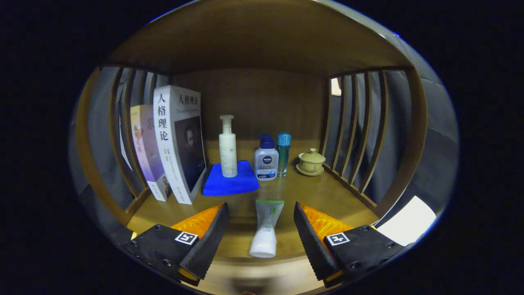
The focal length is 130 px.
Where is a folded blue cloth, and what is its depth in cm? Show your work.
Position in the image: (230, 180)
Endpoints: (205, 181), (254, 175)
Size in the image = √((254 − 205)² + (181 − 175)²) = 49 px
Physical size ≈ 12.0 cm
Depth = focal length × physical size / size in the image = 130 × 12.0 / 49 = 31.8 cm
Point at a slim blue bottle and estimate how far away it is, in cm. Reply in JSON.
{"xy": [283, 152], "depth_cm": 34.8}
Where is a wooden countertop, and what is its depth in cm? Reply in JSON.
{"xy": [327, 196], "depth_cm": 28.3}
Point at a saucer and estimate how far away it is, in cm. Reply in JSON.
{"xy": [311, 174], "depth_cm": 37.0}
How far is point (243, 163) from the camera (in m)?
0.41
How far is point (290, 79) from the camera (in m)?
0.37
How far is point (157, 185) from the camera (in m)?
0.20
